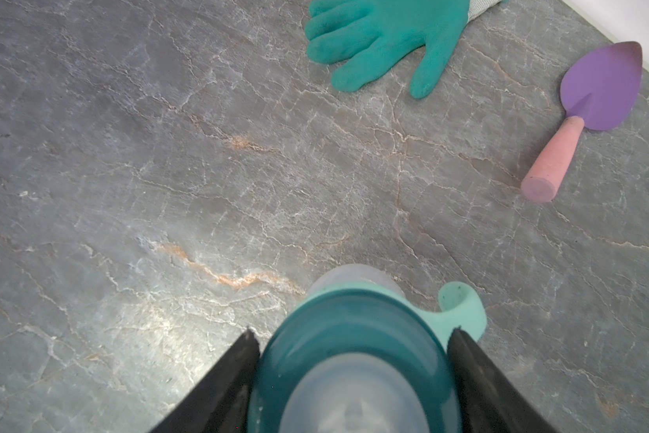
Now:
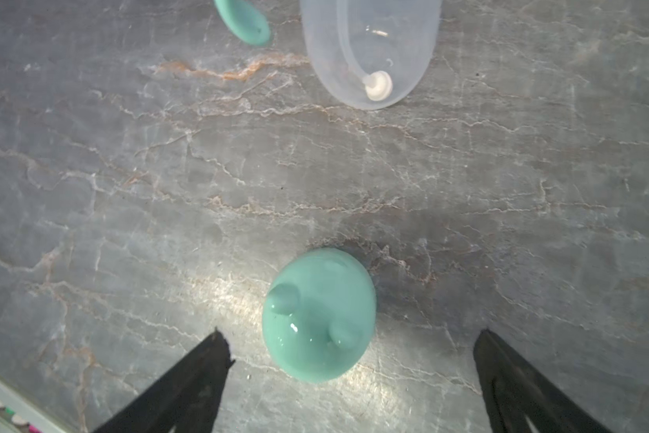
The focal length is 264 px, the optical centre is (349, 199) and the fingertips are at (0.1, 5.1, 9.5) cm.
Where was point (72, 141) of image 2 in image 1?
[43, 292]
